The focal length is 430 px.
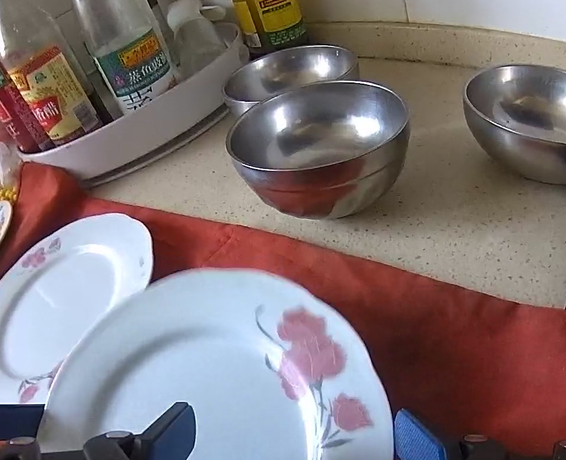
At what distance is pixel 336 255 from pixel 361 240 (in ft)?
0.077

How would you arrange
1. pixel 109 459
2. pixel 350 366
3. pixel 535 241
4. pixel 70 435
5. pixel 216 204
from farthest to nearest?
1. pixel 216 204
2. pixel 535 241
3. pixel 70 435
4. pixel 350 366
5. pixel 109 459

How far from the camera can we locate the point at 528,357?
16.7 centimetres

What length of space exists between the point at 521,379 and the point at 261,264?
0.512 ft

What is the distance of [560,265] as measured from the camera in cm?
20.9

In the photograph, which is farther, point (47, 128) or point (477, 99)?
point (47, 128)

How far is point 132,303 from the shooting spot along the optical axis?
19.9 cm

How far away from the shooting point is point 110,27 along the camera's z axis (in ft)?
1.103

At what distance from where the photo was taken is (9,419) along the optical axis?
0.578 ft

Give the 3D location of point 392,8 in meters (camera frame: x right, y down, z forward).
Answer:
(0.115, -0.246, 0.427)

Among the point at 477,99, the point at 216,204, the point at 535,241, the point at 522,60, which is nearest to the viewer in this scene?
the point at 535,241

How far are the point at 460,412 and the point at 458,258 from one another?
94mm

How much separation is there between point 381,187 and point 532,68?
0.546 feet

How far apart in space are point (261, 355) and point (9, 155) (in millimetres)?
372

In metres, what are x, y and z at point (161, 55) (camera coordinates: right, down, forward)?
(-0.111, -0.166, 0.378)

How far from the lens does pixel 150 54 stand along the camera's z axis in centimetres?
36.2

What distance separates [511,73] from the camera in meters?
0.282

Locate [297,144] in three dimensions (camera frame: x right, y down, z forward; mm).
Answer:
(10, -59, 296)

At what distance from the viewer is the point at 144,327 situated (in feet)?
0.634

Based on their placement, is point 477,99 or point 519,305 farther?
point 477,99

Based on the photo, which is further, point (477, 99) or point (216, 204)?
point (216, 204)

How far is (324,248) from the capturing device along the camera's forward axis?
25.6cm

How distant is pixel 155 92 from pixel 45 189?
0.466 ft
